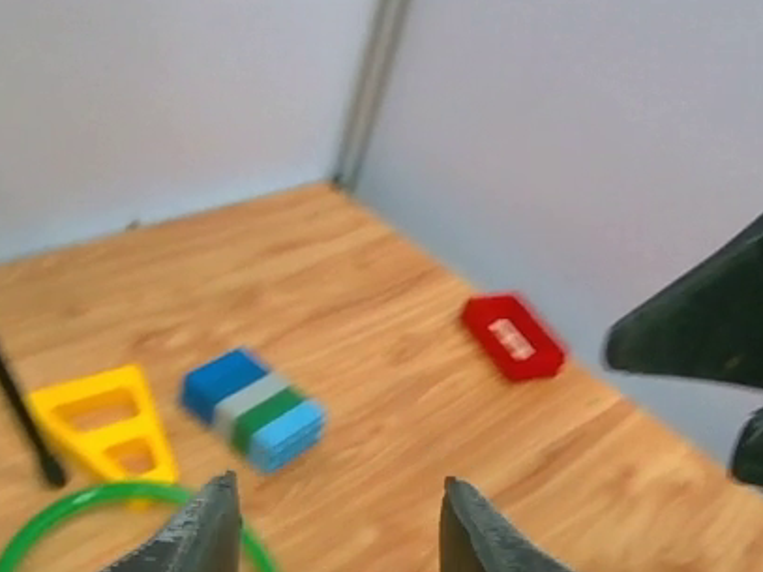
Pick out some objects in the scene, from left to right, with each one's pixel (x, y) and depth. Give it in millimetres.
yellow plastic triangle: [105, 419]; 614 mm
red block: [508, 332]; 808 mm

